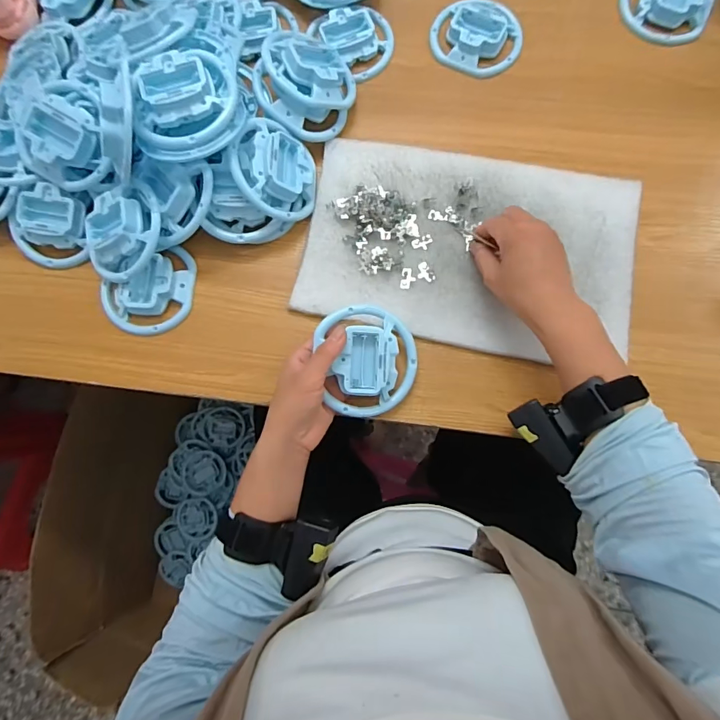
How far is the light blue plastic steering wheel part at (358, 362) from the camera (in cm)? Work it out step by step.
Opposite edges: (364, 305), (364, 418)
Actual size ≈ 10.7 cm
Size in pixels = 418 - 305 = 113 px
Focal length ≈ 430 px
Depth = focal length · actual size / size in pixels = 430 · 10.7 / 113 = 40.7 cm
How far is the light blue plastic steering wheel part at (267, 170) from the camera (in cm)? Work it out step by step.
Opposite edges: (273, 120), (273, 218)
Actual size ≈ 10.0 cm
Size in pixels = 218 - 120 = 98 px
Depth = focal length · actual size / size in pixels = 430 · 10.0 / 98 = 43.9 cm
